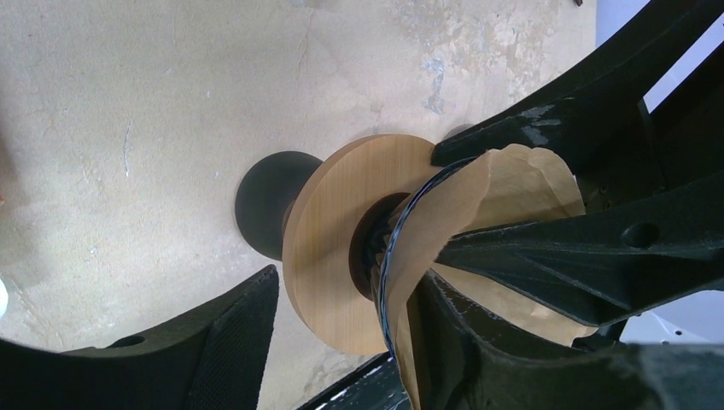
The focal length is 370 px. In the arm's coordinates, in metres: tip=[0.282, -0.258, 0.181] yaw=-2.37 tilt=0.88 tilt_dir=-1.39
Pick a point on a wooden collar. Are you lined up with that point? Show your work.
Wooden collar: pixel (328, 256)
Where the gripper would land, going straight down: (348, 268)
Gap right in the image ≈ 0.005 m, after correcting for the viewing angle (in raw pixels, the point is left of the landing spot)
Gap up in the image ≈ -0.002 m
Image right, in the arm's axes = (cos(yaw), sin(yaw)) = (cos(-2.37), sin(-2.37)) = (-0.717, -0.697)
Image up, in the arm's axes = (-sin(yaw), cos(yaw)) = (0.697, -0.717)
Move = gap right · image right + gap up · image up = 0.005 · (-0.717, -0.697) + (-0.002) · (0.697, -0.717) = (-0.005, -0.002) m
Goal = tip + move = (0.282, -0.258) + (-0.005, -0.002) = (0.277, -0.260) m
Distance to move = √((-0.005)² + (-0.002)²) = 0.005 m
Lined up (within 0.02 m)? 0.005 < 0.02, so yes
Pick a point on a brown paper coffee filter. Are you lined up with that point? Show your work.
Brown paper coffee filter: pixel (513, 189)
Where the gripper would land, going straight down: (348, 268)
Gap right in the image ≈ 0.043 m
Gap up in the image ≈ 0.033 m
Image right, in the arm's axes = (cos(yaw), sin(yaw)) = (cos(-2.37), sin(-2.37)) = (-0.717, -0.697)
Image up, in the arm's axes = (-sin(yaw), cos(yaw)) = (0.697, -0.717)
Move = gap right · image right + gap up · image up = 0.043 · (-0.717, -0.697) + 0.033 · (0.697, -0.717) = (-0.008, -0.054) m
Goal = tip + move = (0.282, -0.258) + (-0.008, -0.054) = (0.274, -0.312) m
Distance to move = √((-0.008)² + (-0.054)²) = 0.055 m
Lined up (within 0.02 m)? 0.055 ≥ 0.02, so no
